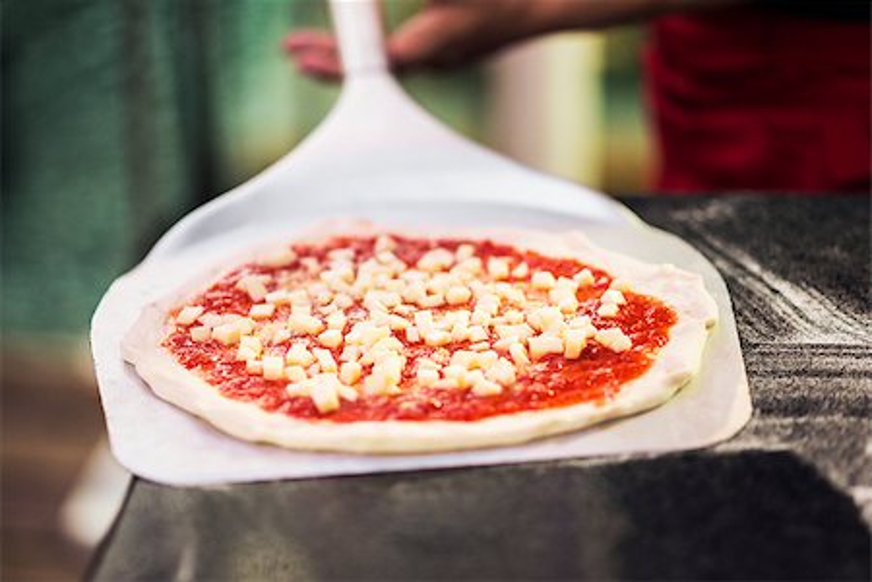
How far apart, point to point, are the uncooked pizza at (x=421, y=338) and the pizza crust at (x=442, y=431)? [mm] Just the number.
119
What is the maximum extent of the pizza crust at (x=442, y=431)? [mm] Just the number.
286
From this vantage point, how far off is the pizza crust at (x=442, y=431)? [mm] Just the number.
936
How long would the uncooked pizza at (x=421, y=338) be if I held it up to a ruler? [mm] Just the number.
319
